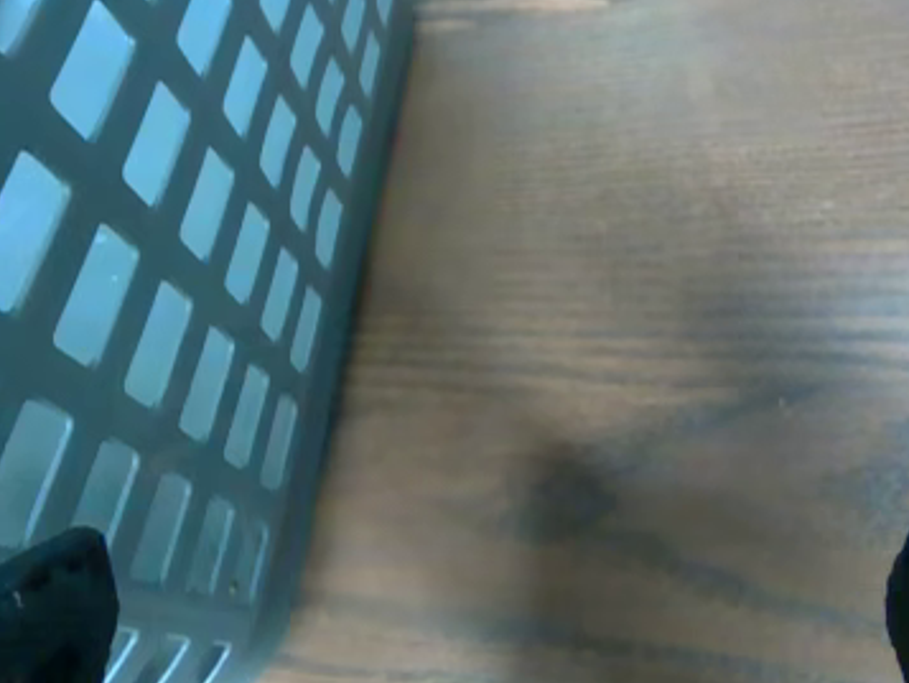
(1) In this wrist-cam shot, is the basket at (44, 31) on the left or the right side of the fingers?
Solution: Confirmed: left.
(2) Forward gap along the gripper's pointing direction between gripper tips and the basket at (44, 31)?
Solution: Looks like 6.8 cm.
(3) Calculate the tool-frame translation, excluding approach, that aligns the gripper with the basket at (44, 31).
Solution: It's 7.4 cm left and 4.9 cm up in the gripper's frame.
